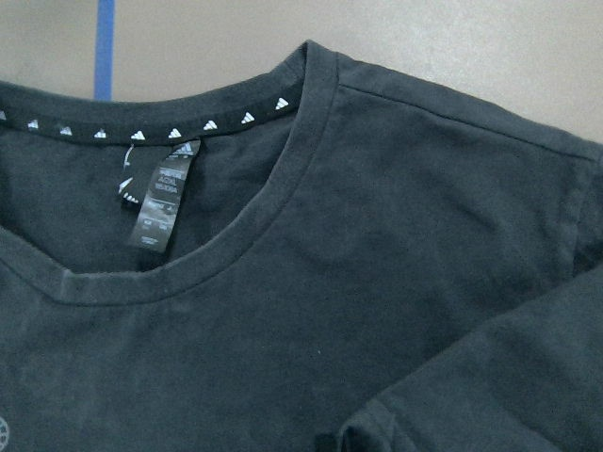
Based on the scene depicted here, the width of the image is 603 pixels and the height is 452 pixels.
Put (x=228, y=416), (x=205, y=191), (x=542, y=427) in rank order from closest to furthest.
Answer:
(x=542, y=427), (x=228, y=416), (x=205, y=191)

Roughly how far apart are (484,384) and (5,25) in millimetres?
307

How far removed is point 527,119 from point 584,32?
0.060 meters

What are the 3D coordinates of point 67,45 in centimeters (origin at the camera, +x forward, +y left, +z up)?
(23.8, 12.9, 9.8)

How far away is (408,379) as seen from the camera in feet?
0.607

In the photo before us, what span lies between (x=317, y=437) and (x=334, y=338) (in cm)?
4.3

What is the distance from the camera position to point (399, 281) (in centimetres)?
20.1

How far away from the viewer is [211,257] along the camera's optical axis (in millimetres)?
208

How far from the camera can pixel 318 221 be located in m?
0.208

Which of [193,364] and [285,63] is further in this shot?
[285,63]

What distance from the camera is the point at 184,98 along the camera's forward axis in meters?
0.225

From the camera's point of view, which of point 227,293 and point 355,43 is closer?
point 227,293

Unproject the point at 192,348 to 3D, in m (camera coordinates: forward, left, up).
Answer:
(0.203, 0.051, -0.058)

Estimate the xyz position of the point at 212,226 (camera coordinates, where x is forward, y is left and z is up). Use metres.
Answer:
(0.215, 0.045, -0.001)

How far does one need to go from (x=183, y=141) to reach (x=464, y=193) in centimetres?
14.2

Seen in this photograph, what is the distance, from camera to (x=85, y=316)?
0.210m

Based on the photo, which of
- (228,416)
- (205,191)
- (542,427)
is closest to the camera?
(542,427)

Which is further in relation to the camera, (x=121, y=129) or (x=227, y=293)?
(x=121, y=129)

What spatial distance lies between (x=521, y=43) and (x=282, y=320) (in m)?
0.184

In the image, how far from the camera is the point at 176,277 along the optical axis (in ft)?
0.681

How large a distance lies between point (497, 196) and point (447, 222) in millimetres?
27

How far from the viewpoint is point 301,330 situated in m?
0.201

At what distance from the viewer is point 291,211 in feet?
0.688
